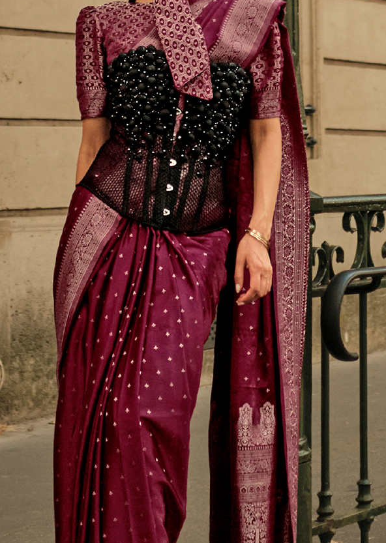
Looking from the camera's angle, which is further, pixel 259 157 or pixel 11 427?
pixel 11 427

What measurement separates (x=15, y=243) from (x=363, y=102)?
3.56 meters

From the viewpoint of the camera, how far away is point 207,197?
3088 millimetres

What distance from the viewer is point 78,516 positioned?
2.83 meters

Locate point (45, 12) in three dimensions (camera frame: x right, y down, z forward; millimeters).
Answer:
(-814, -1428, 7277)

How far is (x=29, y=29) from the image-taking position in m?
7.20

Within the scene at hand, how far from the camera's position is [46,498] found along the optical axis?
17.8 ft

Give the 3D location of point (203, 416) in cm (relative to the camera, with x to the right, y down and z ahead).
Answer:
(6, 81, 729)

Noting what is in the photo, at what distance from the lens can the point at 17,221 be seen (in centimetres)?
708

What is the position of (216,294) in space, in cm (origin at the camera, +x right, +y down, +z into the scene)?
(5, 5, 306)

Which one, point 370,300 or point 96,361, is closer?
point 96,361

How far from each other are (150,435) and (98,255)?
440 mm

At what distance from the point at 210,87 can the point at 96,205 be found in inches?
14.9

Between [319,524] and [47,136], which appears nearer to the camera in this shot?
[319,524]

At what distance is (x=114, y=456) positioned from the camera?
2.82 meters

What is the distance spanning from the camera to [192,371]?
9.74 ft

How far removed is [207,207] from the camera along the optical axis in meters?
3.09

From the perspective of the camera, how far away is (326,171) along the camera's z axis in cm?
929

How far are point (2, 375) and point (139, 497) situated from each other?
404cm

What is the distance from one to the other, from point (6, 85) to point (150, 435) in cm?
452

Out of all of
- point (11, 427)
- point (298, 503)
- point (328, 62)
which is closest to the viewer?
point (298, 503)

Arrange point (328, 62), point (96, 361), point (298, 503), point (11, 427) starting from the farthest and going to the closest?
point (328, 62) > point (11, 427) > point (298, 503) > point (96, 361)

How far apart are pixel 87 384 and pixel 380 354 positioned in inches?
269
